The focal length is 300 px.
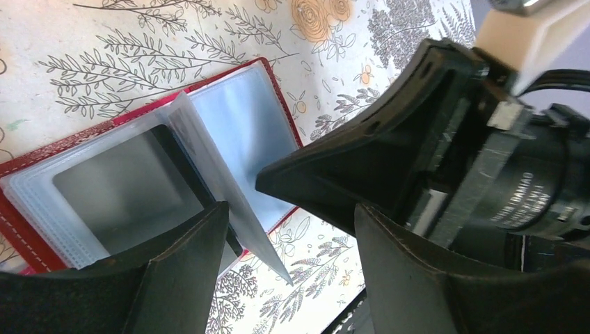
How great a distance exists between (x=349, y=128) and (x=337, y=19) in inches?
5.88

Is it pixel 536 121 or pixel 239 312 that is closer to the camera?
pixel 536 121

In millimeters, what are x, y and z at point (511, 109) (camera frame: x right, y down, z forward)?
(71, -20, 98)

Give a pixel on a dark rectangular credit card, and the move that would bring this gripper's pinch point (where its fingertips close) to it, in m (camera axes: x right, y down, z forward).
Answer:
(119, 188), offset (-0.086, -0.009, -0.002)

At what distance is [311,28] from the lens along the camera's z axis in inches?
9.39

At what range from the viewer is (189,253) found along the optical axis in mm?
96

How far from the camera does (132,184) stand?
0.496 ft

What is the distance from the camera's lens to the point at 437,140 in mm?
124

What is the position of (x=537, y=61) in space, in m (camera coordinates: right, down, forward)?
(0.086, -0.039, 0.106)

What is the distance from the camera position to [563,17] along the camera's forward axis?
10.1 centimetres

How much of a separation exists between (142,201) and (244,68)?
0.104m

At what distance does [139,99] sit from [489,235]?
0.351 meters

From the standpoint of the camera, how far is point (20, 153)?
0.411 feet

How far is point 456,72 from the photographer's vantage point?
110mm

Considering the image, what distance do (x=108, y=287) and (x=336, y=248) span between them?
0.207 metres

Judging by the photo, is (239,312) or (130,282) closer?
(130,282)

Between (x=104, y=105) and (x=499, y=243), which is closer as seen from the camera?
(x=104, y=105)

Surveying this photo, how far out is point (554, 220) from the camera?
0.429ft
